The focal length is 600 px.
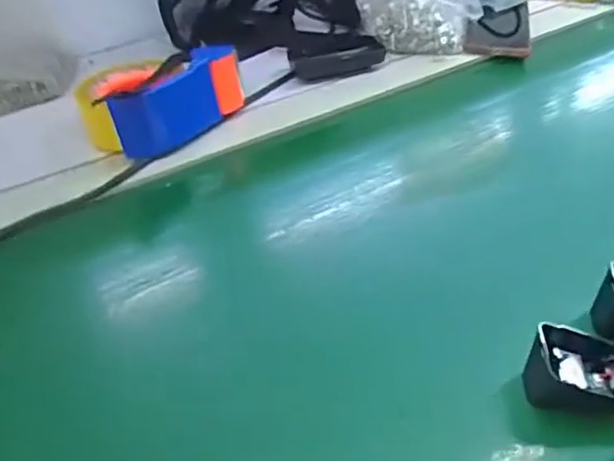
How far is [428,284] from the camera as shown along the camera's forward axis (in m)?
1.043

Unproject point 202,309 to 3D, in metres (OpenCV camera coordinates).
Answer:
(-0.144, 0.109, 0.821)

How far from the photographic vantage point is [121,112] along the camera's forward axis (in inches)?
21.44

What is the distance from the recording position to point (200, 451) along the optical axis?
2.507ft

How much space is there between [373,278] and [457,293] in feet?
0.536

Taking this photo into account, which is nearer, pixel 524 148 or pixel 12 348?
pixel 12 348

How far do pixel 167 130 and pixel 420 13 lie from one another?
1.120 ft

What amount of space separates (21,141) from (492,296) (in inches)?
31.40

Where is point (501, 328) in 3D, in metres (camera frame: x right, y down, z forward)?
(0.346, 0.174, 1.060)

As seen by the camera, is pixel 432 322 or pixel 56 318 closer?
pixel 56 318

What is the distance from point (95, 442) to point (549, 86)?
862 millimetres

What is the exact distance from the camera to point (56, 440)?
61.1 centimetres

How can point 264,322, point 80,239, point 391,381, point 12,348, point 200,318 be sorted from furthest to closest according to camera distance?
point 391,381 > point 264,322 > point 200,318 > point 80,239 > point 12,348

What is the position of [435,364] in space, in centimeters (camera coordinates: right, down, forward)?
(22.3, 23.3, 103.7)

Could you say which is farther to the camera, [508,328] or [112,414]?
[508,328]

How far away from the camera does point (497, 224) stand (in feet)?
3.470

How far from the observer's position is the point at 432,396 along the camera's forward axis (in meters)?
1.027

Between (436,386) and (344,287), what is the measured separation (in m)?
0.240

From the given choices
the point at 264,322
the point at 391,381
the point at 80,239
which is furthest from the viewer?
the point at 391,381

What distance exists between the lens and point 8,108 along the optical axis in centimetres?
63.8

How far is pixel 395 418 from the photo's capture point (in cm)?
98.6

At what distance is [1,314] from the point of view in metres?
0.537

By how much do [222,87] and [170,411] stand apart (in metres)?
0.406
